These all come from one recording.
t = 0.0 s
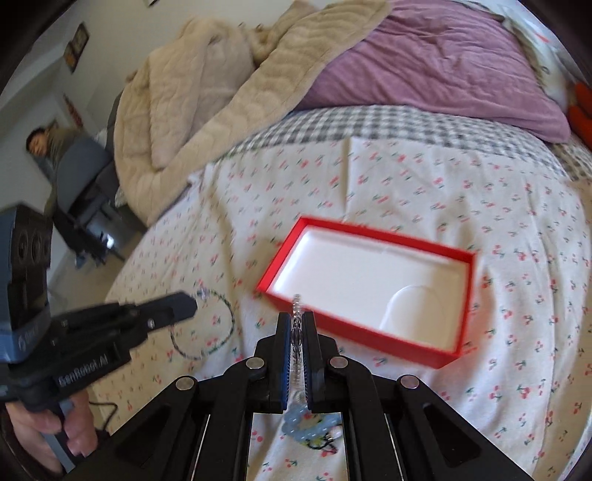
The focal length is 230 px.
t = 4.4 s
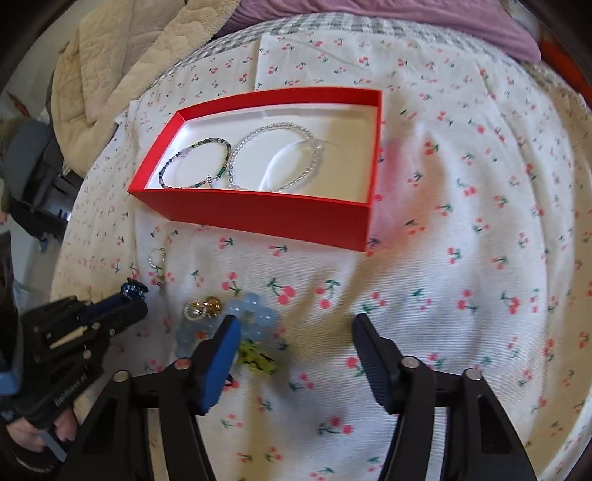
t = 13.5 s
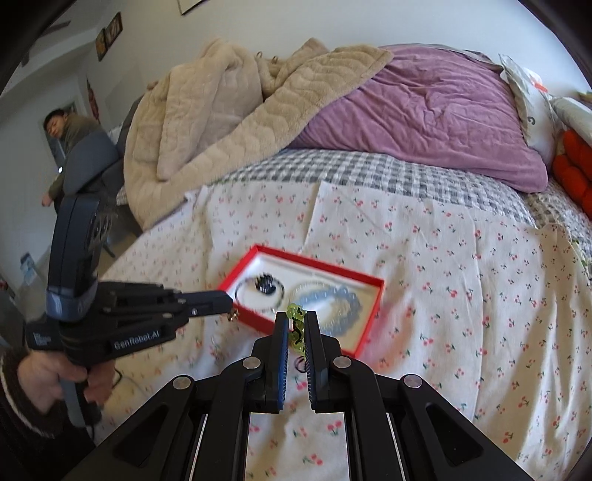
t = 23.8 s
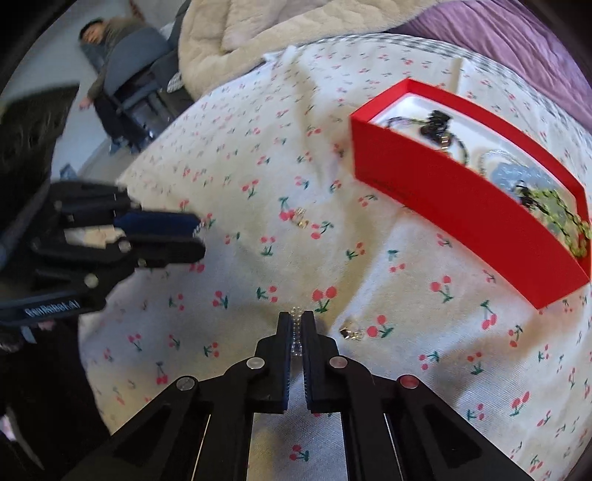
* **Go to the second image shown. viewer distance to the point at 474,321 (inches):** 4.0
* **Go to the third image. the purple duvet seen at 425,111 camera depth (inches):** 17.0
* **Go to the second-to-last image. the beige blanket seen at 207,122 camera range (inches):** 25.8
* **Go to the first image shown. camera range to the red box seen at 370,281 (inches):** 7.7
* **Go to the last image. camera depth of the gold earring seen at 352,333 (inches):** 4.5
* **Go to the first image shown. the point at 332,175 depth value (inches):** 12.6
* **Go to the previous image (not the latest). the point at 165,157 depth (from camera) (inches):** 24.6
